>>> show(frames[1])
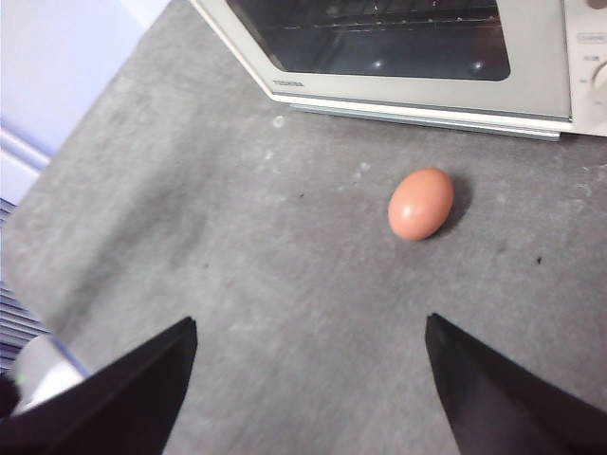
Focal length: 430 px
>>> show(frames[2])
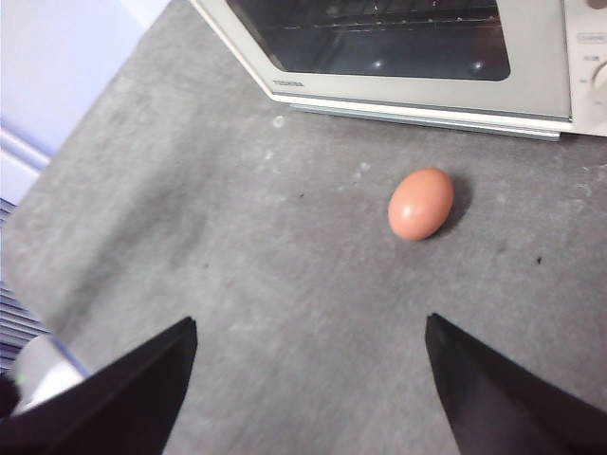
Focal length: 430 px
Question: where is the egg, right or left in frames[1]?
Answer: right

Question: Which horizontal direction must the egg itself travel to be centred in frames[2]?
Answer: left

